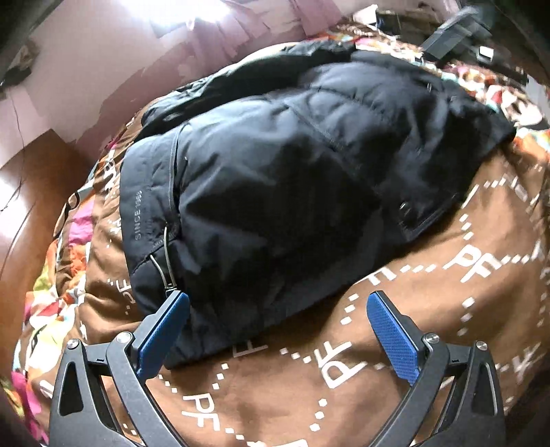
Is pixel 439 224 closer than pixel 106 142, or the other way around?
pixel 439 224

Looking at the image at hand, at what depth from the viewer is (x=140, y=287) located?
0.440ft

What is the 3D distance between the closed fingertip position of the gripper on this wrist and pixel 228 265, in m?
0.032

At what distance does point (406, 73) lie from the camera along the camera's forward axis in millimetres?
179

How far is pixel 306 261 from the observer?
133mm

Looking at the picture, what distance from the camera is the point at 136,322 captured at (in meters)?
0.164

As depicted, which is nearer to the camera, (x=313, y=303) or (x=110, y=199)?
(x=313, y=303)

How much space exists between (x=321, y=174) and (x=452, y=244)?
4.09 inches

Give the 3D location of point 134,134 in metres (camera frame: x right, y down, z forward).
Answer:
(-0.599, -0.411, 0.674)

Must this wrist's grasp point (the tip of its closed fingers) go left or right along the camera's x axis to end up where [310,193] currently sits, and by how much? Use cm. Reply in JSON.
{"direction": "right", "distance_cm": 2.3}

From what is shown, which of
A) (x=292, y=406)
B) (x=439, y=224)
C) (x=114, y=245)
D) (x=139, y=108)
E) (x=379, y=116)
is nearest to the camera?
(x=292, y=406)

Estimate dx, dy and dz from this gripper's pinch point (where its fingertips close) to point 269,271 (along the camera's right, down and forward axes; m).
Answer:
(-0.004, -0.010, 0.001)

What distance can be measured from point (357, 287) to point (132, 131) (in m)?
0.996

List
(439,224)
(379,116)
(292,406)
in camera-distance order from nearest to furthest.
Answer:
1. (292,406)
2. (439,224)
3. (379,116)

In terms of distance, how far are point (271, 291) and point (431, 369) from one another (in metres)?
0.103

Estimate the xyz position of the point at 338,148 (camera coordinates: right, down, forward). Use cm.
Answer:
(4.6, -6.1, 14.2)

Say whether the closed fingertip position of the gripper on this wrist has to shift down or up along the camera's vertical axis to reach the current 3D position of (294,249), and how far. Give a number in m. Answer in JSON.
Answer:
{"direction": "up", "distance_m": 0.023}

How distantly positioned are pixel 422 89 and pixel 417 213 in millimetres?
147

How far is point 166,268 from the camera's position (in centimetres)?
13.3

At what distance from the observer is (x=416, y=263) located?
11.3 centimetres

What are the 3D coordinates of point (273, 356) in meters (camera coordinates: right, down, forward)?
(-0.002, 0.082, 0.121)

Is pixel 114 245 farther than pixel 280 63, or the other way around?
pixel 280 63

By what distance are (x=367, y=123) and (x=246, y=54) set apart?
126.7cm

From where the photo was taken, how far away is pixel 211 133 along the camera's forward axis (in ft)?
0.557

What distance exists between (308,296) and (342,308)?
23 mm

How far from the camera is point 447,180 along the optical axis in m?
0.119

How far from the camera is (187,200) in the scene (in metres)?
0.143
